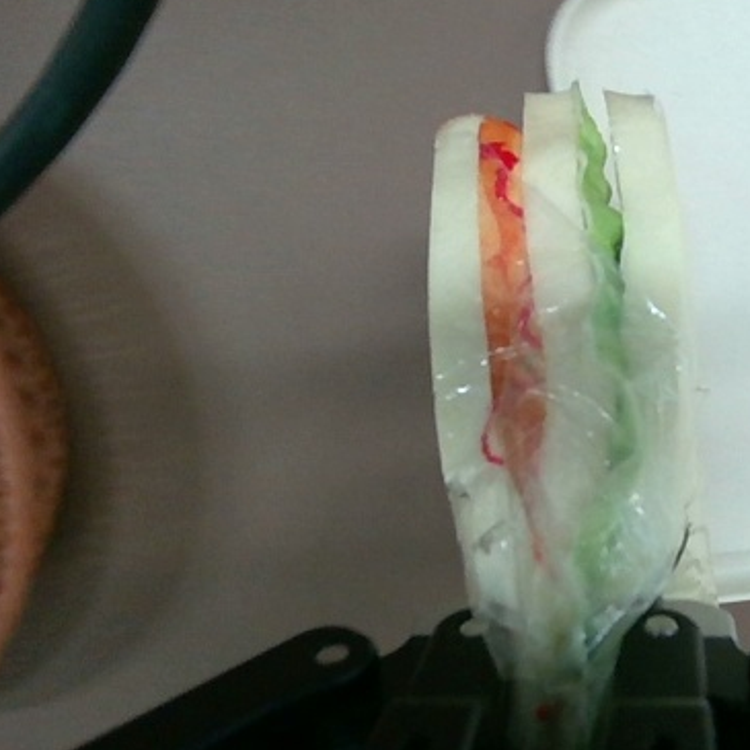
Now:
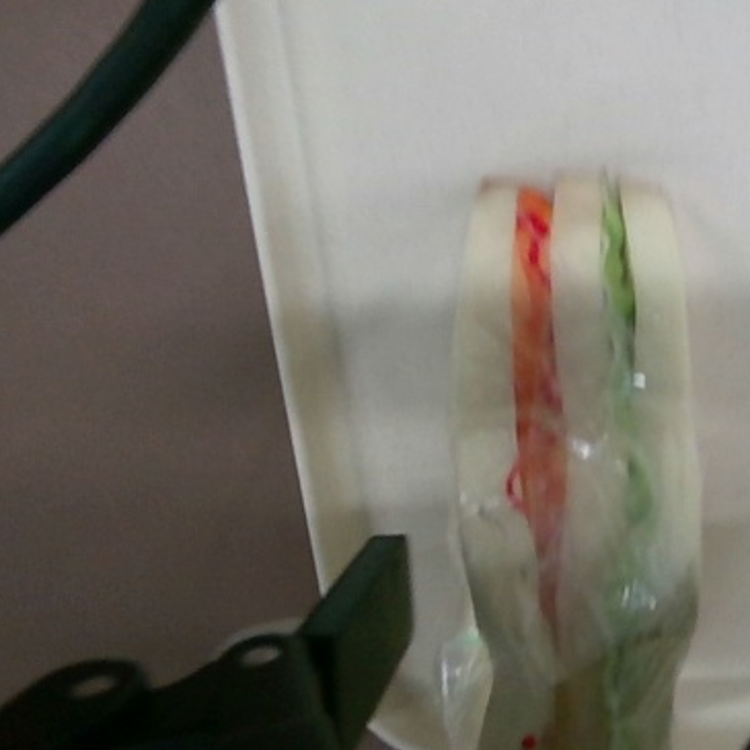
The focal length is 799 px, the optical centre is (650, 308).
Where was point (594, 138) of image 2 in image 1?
out of view
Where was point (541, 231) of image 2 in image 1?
moved
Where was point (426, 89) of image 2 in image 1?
[683, 172]
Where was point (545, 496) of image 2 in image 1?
moved
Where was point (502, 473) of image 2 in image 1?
moved
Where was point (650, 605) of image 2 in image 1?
moved
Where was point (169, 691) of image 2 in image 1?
on the gripper
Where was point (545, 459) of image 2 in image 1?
moved
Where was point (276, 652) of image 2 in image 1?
on the gripper
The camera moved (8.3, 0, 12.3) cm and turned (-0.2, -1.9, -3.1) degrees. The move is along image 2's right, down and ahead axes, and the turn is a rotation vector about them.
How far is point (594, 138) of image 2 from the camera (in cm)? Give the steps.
In image 1: out of view, so can't triangulate
Estimated depth ≈ 19.9 cm
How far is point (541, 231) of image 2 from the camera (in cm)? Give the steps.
In image 1: it moved, so can't triangulate
Estimated depth ≈ 17.5 cm
